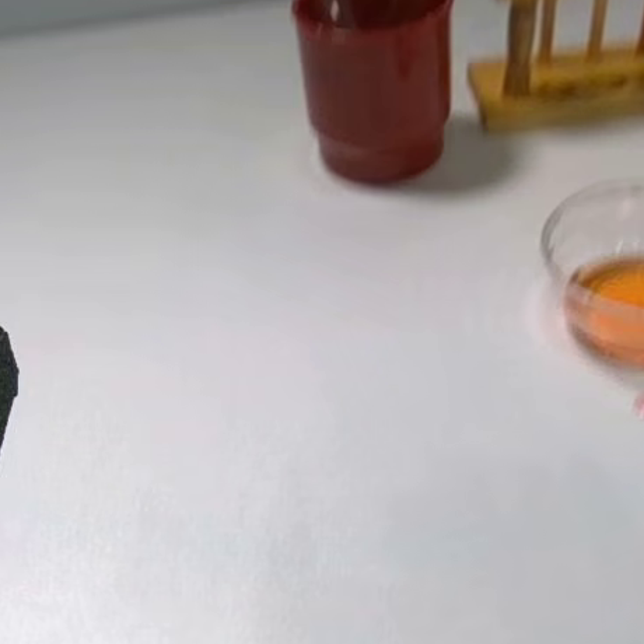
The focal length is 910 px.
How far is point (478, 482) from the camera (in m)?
0.347
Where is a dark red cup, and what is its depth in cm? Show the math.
Position in the image: (361, 56)
Edge pixels: (303, 74), (450, 74)
Size in pixels = 450 − 303 = 147 px
True size ≈ 7.4 cm
Distance = focal length × true size ÷ size in pixels = 910 × 7.4 ÷ 147 = 45.8 cm
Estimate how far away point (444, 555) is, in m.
0.327
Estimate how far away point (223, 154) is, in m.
0.533
